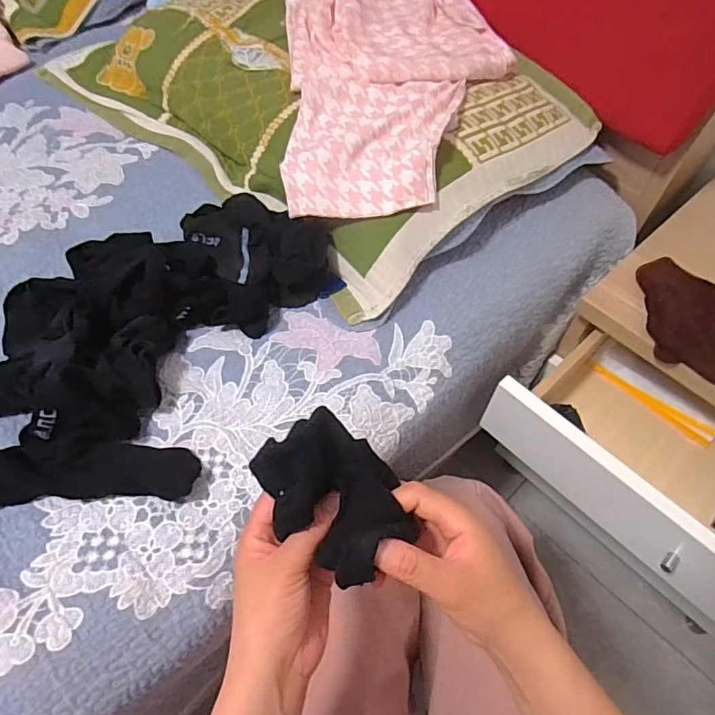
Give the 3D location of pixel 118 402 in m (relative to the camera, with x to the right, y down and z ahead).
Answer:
(-0.215, 0.041, 0.458)

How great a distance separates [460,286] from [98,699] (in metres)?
0.52

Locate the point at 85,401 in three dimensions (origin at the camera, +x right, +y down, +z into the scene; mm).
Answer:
(-239, 40, 447)

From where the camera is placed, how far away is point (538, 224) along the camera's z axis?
0.65 m

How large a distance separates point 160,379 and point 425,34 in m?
0.56

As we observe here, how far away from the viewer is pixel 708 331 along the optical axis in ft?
1.87

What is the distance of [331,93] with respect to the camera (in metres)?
0.61

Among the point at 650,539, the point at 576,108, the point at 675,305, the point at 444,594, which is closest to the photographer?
the point at 444,594

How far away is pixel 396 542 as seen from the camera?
0.29 m

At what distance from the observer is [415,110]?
1.897 ft

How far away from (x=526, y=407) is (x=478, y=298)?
0.14m

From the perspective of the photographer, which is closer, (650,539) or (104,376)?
(104,376)

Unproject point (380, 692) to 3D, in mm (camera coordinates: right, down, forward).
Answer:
(21, 302, 443)

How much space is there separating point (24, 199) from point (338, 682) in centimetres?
69.2

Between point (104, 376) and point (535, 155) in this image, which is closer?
point (104, 376)

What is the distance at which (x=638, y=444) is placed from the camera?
2.208ft

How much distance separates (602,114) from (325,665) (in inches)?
28.93

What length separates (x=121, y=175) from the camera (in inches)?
27.85

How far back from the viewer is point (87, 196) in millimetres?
683

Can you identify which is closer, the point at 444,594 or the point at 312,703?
the point at 444,594

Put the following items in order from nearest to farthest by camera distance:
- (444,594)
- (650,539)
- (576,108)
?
(444,594), (650,539), (576,108)

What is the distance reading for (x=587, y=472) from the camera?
0.56 meters

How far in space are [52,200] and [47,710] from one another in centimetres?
58.5
